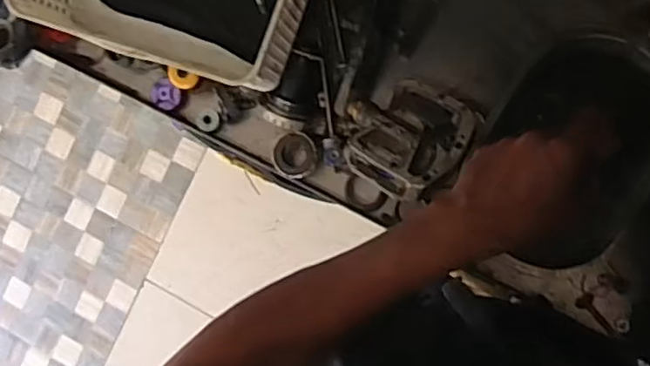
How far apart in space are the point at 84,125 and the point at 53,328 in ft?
1.711

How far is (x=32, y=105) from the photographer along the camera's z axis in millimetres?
1642

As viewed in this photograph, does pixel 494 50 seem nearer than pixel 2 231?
Yes

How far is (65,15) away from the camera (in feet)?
1.970

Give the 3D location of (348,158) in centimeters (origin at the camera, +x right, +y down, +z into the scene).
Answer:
(2.2, -2.3, 56.3)

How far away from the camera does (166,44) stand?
0.586m

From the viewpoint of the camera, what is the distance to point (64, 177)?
1577 mm

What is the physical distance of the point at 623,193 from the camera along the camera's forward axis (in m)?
0.555

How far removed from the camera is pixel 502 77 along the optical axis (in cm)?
57.6

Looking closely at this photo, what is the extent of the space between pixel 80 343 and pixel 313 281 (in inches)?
51.79

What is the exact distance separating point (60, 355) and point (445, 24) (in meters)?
1.390

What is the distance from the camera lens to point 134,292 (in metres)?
1.541

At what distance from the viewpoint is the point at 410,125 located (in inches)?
21.29

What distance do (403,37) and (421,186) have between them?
0.543 feet

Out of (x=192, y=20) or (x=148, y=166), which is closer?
(x=192, y=20)

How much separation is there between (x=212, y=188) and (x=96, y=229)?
33.1 cm

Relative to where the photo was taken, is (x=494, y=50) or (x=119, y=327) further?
(x=119, y=327)

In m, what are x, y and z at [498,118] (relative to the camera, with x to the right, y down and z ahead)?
(0.156, -0.058, 0.556)

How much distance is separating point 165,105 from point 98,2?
117 millimetres

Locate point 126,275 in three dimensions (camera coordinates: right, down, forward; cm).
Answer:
(-49.6, 23.2, 154.9)

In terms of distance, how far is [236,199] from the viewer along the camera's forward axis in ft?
4.886
